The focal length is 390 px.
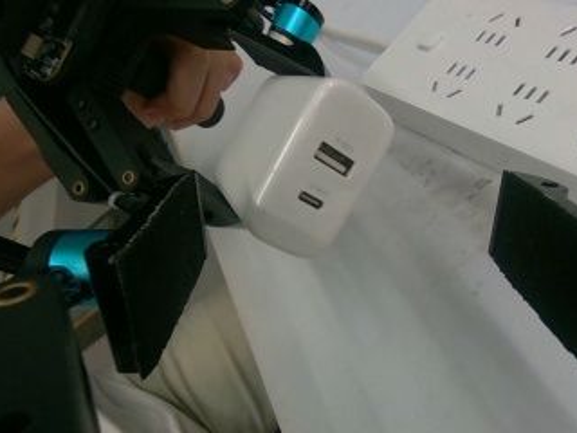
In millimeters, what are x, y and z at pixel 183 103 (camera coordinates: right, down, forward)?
(-53, -58, 204)

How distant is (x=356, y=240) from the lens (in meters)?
0.232

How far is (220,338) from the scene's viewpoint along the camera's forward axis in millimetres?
417

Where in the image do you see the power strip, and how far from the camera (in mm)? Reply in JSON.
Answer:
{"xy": [567, 82], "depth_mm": 173}

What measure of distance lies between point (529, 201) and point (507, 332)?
0.102m

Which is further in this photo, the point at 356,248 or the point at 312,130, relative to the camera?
the point at 356,248

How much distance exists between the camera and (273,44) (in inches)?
5.16

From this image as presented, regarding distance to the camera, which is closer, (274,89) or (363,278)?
(274,89)

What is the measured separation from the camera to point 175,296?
0.098 m

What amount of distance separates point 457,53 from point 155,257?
0.209 m

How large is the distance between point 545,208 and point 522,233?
0.011 meters

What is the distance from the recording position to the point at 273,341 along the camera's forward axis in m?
0.232

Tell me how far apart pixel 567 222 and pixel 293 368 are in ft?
0.560

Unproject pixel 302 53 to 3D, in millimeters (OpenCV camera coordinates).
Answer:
(5, -55, 131)

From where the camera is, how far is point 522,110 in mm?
179

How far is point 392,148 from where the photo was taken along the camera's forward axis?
250mm

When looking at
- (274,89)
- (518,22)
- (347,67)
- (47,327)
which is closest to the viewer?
(47,327)

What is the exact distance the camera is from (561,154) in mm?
160
